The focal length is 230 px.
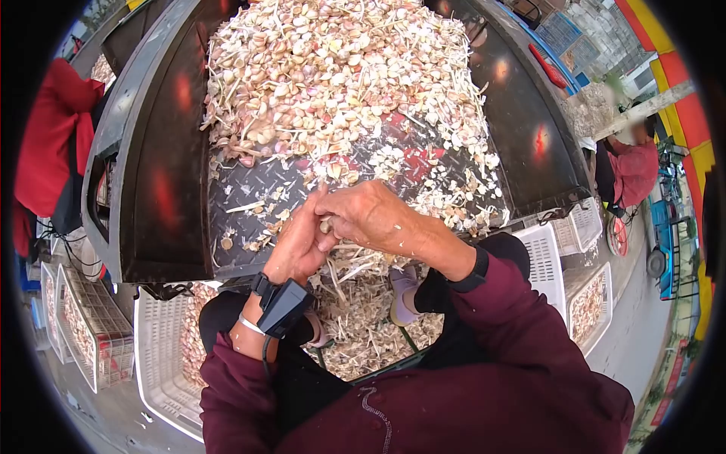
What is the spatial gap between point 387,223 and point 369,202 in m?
0.028

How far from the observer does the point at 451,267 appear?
0.246 meters

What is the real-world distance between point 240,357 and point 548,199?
57.9cm

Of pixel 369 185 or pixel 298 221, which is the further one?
pixel 298 221

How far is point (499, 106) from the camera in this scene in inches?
17.17

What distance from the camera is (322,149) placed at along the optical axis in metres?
0.428

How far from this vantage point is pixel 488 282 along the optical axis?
238mm

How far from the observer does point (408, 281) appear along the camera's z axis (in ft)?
2.309

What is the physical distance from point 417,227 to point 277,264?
0.170 m

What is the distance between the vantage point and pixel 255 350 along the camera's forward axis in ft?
0.738

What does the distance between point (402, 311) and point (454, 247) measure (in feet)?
1.610

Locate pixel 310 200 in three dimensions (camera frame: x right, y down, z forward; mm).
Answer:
(-73, -30, 294)

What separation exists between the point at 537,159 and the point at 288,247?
0.487 m

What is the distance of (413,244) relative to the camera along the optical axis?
0.788 ft

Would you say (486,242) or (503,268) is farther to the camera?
(486,242)

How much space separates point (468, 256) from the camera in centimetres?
25.1

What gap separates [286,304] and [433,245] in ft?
0.552

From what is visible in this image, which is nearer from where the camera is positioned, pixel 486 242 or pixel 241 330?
pixel 241 330

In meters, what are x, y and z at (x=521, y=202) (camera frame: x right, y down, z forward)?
(0.351, -0.051, 0.446)

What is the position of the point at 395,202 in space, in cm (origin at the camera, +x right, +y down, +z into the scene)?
(3.0, -2.3, 24.5)

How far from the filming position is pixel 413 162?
470mm
